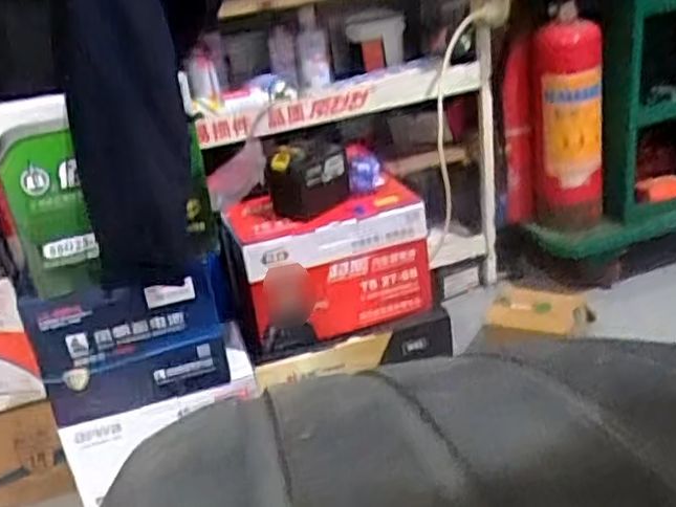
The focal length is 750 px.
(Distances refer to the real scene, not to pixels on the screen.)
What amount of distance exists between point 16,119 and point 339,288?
1.614 ft

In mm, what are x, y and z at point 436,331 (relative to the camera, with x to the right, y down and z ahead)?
(150, 119, 1140)

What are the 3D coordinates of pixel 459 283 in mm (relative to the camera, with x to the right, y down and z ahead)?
(244, 60, 1500)

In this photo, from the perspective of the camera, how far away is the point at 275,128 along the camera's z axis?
120.1 centimetres

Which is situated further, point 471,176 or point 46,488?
point 471,176

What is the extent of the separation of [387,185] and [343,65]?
0.301 meters

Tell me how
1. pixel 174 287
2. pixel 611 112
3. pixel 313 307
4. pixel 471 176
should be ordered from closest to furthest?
pixel 174 287 → pixel 313 307 → pixel 611 112 → pixel 471 176

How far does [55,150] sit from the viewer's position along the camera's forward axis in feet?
2.645

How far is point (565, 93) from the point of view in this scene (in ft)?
3.987

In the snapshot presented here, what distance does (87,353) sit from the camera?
96.2 centimetres

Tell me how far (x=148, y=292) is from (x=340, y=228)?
0.895 ft

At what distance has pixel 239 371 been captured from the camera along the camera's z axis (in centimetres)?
107.2

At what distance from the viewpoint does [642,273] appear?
54.55 inches

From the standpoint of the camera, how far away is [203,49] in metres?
1.096

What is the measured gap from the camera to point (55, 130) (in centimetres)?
80.2

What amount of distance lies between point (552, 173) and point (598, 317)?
0.943 ft

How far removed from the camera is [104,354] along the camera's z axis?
38.28 inches

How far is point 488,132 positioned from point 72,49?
0.743m

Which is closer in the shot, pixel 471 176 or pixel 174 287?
pixel 174 287

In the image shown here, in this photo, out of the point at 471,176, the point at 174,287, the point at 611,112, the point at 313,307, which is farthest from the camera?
the point at 471,176

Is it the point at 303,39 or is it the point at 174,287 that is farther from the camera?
the point at 303,39

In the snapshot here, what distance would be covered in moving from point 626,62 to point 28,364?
1051mm

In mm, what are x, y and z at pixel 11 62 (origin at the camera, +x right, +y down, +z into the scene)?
(-376, -220, 856)
